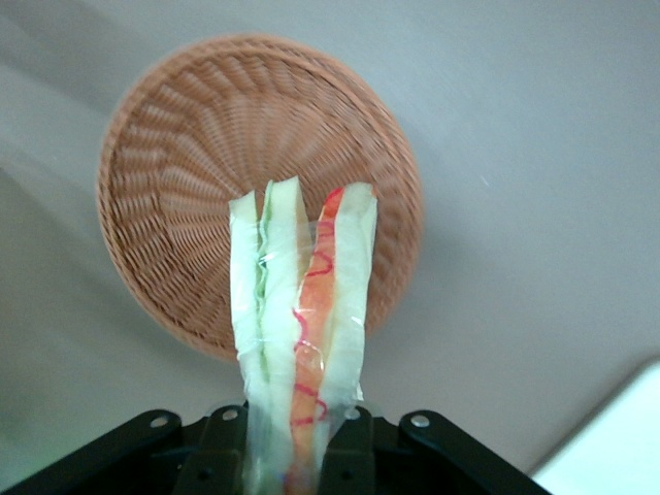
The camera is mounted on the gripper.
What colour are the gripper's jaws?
Black
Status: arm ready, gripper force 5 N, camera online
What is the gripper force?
The gripper force is 5 N.
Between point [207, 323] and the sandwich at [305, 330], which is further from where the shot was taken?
Point [207, 323] is deeper.
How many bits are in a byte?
Eight
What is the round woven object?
A wicker basket
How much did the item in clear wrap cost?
Can't tell from the photo
